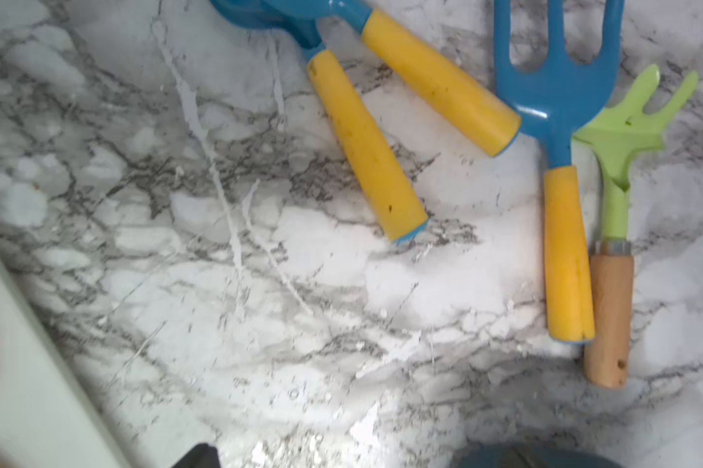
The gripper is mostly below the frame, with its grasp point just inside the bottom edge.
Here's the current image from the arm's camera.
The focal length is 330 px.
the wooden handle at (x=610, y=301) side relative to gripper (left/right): right
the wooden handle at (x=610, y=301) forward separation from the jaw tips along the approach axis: 11.2 cm
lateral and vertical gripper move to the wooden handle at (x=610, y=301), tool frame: right 15.8 cm, down 2.0 cm
